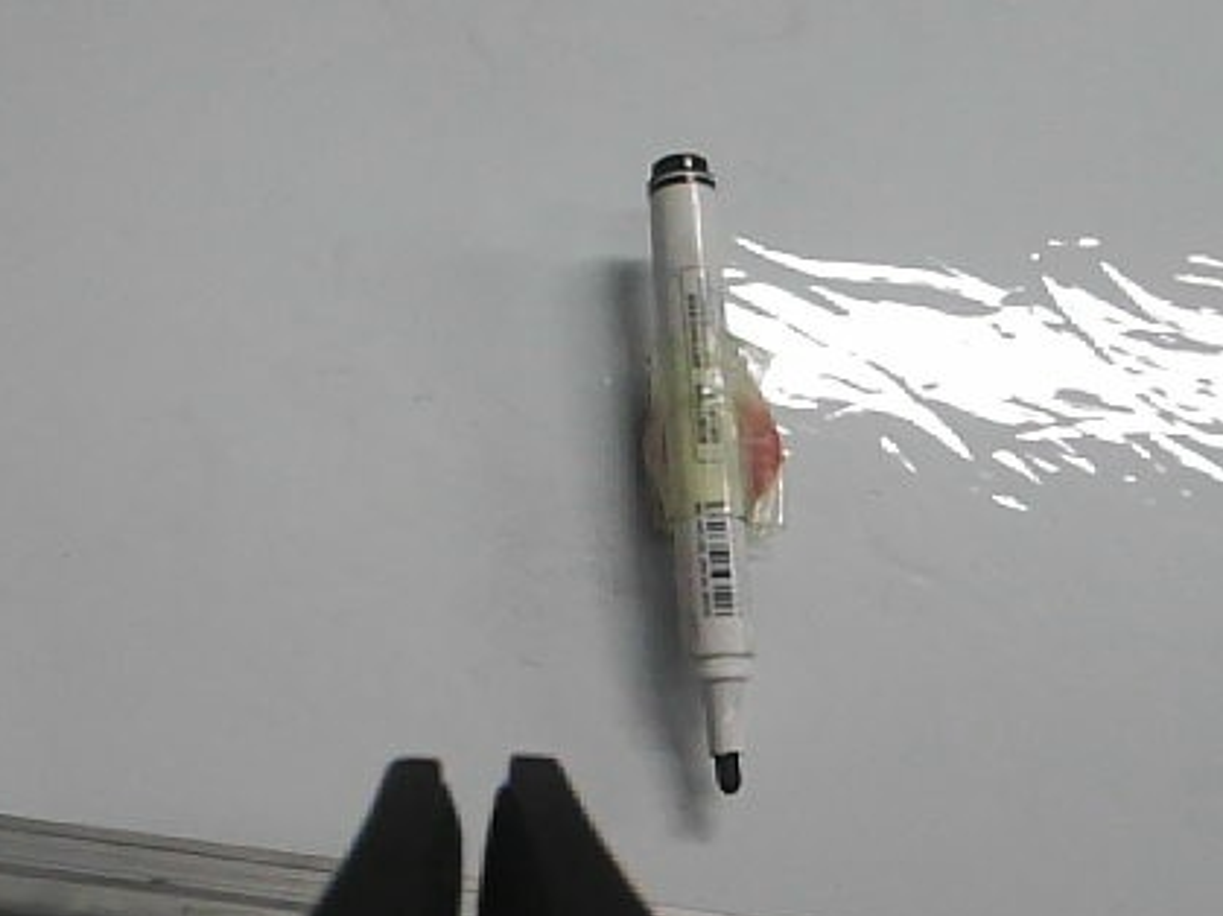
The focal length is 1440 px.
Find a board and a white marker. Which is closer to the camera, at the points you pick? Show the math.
Board: pixel (71, 336), depth ≈ 32.8 cm
White marker: pixel (704, 468), depth ≈ 29.6 cm
Comparison: 29.6 < 32.8
Answer: white marker
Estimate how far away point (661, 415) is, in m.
0.31
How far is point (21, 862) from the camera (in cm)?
28.4
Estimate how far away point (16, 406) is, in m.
0.32
